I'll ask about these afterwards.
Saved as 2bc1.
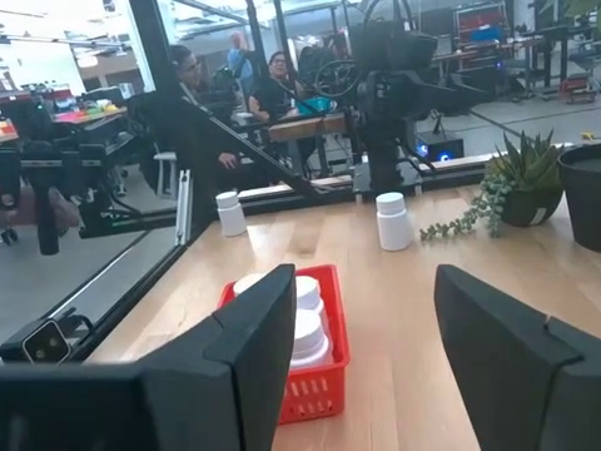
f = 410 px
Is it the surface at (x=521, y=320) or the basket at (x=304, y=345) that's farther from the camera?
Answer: The basket at (x=304, y=345)
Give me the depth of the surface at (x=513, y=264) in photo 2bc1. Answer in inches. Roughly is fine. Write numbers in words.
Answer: Seventeen inches
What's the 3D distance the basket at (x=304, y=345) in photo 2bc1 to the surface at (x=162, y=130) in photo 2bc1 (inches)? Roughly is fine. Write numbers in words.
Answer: Twenty-three inches
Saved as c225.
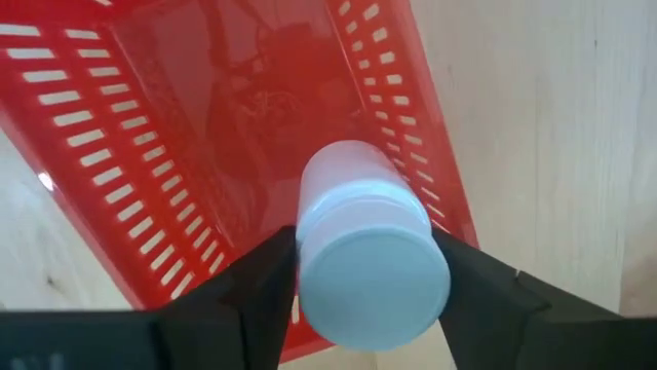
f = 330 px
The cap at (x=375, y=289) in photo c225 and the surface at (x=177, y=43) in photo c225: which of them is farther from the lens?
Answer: The surface at (x=177, y=43) in photo c225
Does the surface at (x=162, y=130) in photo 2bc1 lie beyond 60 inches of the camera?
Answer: Nope
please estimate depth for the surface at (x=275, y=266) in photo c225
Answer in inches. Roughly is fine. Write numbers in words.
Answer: Three inches
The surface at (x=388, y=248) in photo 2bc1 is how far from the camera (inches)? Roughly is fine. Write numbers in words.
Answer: Twenty-one inches
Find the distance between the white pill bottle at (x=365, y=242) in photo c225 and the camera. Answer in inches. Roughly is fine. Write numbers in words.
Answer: Three inches
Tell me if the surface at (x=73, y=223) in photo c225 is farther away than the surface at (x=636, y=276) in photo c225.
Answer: Nope
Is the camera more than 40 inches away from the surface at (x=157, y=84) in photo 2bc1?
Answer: Nope
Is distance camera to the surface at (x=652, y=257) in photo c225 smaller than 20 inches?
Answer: Yep
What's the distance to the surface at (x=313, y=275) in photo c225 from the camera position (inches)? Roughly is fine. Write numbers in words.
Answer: Three inches
